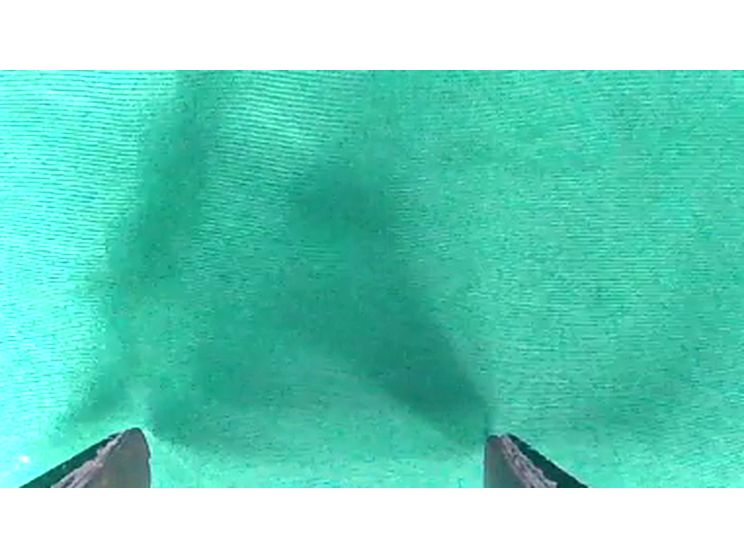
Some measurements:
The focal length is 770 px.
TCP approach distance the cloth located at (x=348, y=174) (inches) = 0.8
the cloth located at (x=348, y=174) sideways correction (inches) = 0.2 right
